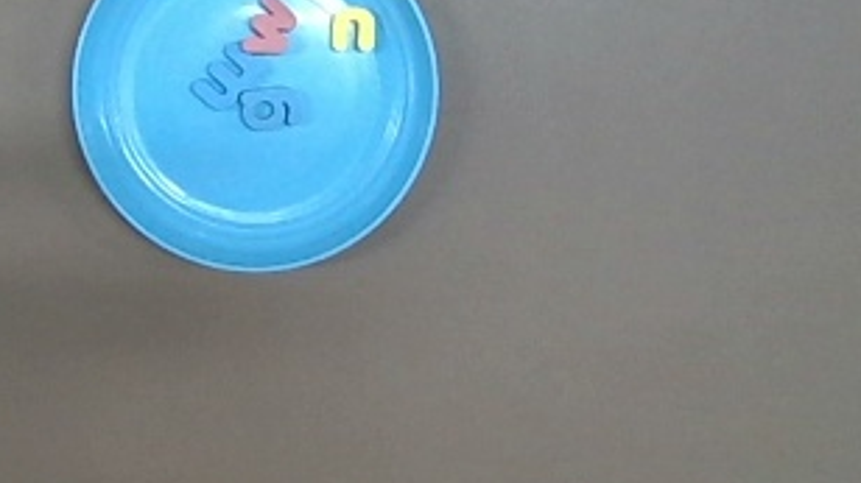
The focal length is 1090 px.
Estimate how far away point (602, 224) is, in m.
0.616
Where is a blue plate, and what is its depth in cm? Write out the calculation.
Pixel: (258, 79)
Edges: (74, 89), (437, 89)
Apparent size = 437 - 74 = 363 px
True size: about 19.7 cm
Distance from the camera = focal length * true size / apparent size = 1090 * 19.7 / 363 = 59.2 cm
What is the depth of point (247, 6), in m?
0.598
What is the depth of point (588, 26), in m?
0.604
